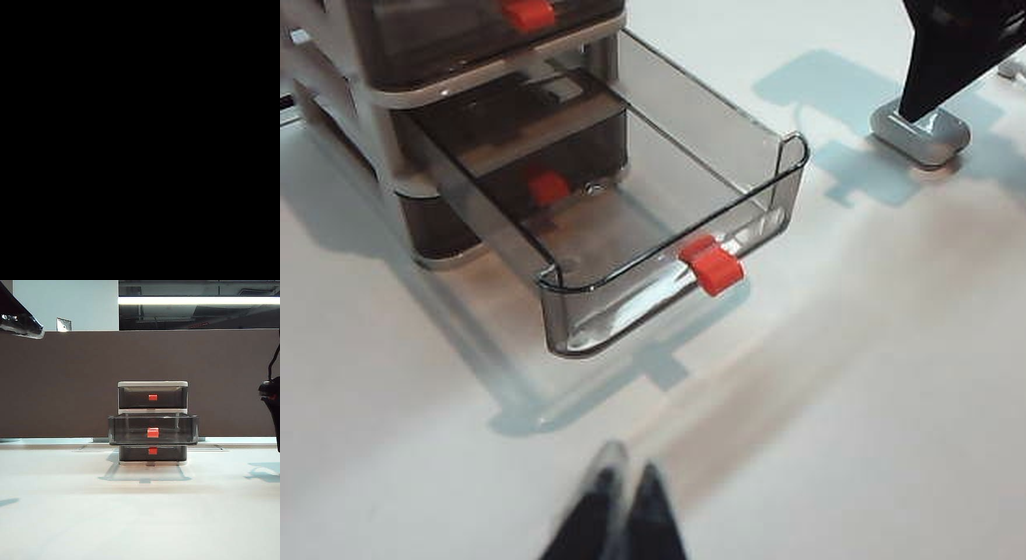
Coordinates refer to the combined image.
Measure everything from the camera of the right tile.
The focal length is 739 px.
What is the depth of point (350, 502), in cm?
28.5
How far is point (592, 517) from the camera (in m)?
0.09
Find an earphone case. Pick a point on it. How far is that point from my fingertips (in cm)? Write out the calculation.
Where the fingertips would meet: at (626, 494), depth ~ 9.5 cm
Earphone case: at (917, 136), depth ~ 44.9 cm
Ahead = object depth - fingertip depth = 44.9 - 9.5 = 35.4 cm
Right of the fingertips ~ 14.2 cm
Down from the fingertips ~ -7.5 cm
Straight-line distance = sqrt(ahead**2 + right**2 + down**2) = sqrt(35.4**2 + 14.2**2 + (-7.5)**2) = 38.9 cm
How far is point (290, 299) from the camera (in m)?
0.35
